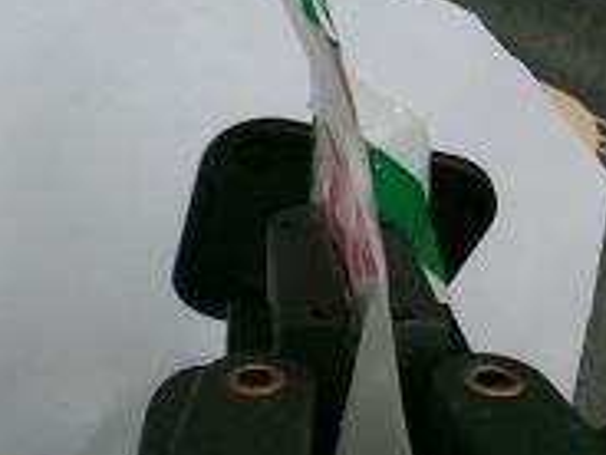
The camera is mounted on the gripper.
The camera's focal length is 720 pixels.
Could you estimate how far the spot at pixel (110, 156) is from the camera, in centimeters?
about 32.8 cm

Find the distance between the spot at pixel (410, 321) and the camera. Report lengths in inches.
about 3.4 in

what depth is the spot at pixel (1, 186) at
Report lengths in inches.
about 12.1 in

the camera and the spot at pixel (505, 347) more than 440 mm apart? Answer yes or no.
no

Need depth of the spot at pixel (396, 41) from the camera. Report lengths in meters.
about 0.407 m

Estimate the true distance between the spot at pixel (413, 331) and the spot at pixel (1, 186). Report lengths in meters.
about 0.267 m

